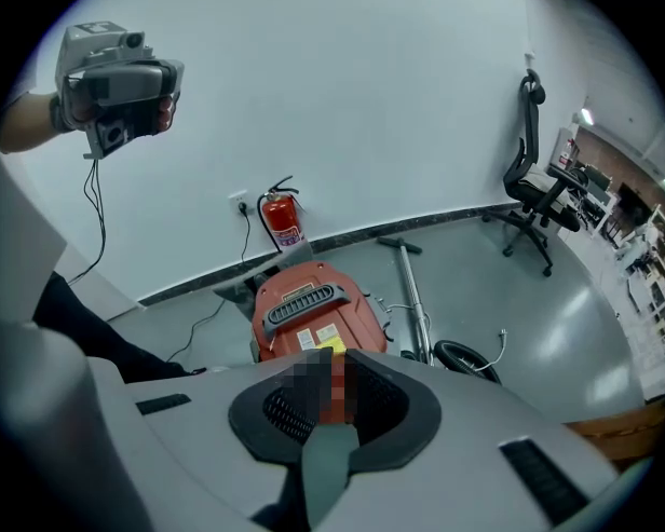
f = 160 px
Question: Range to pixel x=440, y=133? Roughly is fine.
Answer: 57 centimetres

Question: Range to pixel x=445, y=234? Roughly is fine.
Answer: 96 centimetres

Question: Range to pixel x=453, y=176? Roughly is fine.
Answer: 76 centimetres

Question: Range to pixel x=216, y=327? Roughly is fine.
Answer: 72 centimetres

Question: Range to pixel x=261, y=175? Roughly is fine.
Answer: 59 centimetres

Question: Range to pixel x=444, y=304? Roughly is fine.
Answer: 66 centimetres

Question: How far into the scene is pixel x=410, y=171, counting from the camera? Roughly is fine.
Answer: 71 centimetres

